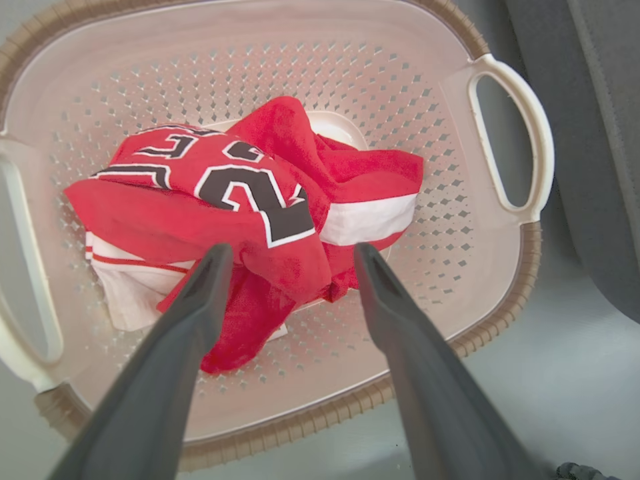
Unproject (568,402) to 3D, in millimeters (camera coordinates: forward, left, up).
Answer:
(412, -309, -202)

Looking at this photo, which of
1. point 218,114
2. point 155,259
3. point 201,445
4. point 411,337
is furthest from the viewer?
point 218,114

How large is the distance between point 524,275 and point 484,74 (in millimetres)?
133

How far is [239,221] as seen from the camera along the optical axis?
159mm

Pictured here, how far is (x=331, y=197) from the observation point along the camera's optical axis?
0.236 metres

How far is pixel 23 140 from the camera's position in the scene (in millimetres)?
148

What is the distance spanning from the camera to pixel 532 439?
1.290 ft

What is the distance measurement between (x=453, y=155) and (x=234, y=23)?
7.11 inches

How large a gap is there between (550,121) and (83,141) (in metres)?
0.441

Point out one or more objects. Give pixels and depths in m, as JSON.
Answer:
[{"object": "jersey", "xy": [198, 173], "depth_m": 0.177}, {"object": "banded garment", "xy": [365, 179], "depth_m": 0.252}]

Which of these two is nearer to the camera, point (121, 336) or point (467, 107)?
point (121, 336)

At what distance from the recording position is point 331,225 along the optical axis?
0.803 feet

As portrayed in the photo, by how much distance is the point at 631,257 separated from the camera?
30.5 cm

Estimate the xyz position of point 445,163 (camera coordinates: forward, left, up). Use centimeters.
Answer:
(26.3, -10.0, 6.1)

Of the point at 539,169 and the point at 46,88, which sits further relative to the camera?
the point at 539,169

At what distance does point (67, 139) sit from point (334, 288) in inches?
8.74

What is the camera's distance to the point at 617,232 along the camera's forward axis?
0.313 m

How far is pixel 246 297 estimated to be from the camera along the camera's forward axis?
20.1 cm
